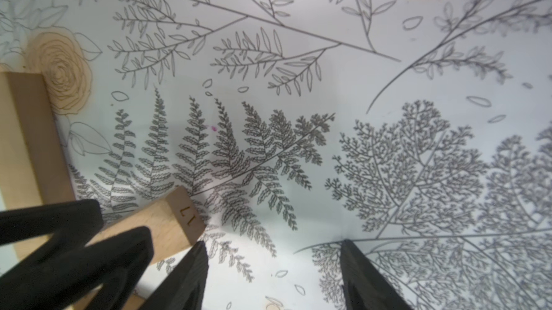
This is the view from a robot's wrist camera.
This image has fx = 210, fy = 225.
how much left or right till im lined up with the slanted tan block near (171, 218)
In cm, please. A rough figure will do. Left 5 centimeters.
